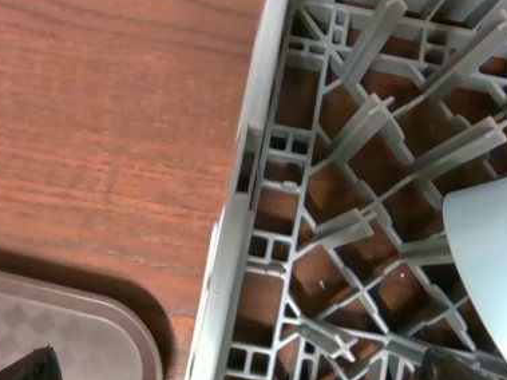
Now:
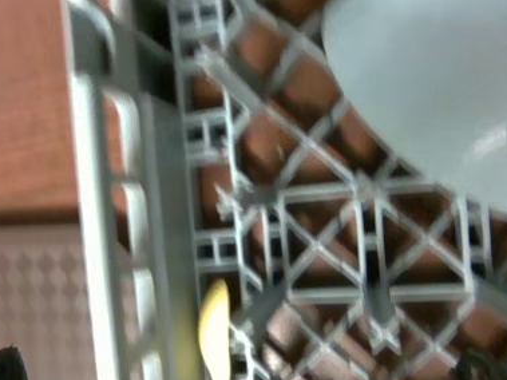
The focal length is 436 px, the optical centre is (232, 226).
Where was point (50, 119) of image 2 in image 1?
[102, 178]
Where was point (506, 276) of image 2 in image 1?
out of view
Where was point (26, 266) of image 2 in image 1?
[19, 319]
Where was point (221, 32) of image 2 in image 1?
[307, 170]
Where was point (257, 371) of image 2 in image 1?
out of view
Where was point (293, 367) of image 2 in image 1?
out of view
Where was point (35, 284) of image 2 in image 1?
[24, 341]
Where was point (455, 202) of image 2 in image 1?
hidden
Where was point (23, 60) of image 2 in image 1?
[92, 113]
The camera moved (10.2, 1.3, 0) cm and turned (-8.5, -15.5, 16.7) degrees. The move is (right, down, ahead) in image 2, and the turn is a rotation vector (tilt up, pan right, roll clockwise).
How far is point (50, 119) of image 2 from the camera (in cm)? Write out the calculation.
Same point in image 1: (102, 178)
Lens distortion: small
Without the rotation = (102, 178) rotated by (8.5, 15.5, -16.7) degrees = (204, 137)
Disparity in x = 204 − 50 = 154 px
Pixels from centre = 204 − 232 = -28 px
Depth = (focal length × move right − pixels from centre × move ahead) ÷ disparity = (436 × 10.2 − (-28) × 0) ÷ 154 = (4447.2 − 0) ÷ 154 = 4447.2 ÷ 154 = 28.9 cm
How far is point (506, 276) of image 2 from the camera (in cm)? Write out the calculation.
Same point in image 1: out of view, so can't triangulate
Estimated depth ≈ 21.0 cm
